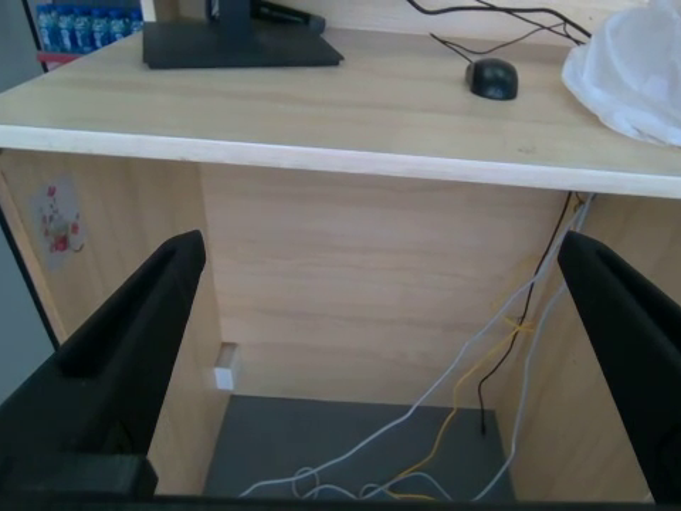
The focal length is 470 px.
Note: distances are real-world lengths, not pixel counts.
The vector from the point at (453, 48) to the point at (456, 339) has a length of 703 mm.
The z-distance from the camera to the point at (456, 339) is 1159 mm.
Of the point at (288, 413) and the point at (329, 141), the one nearer the lens is the point at (329, 141).
Between the point at (412, 395) and the point at (453, 48), the one that lies farther from the camera is the point at (412, 395).
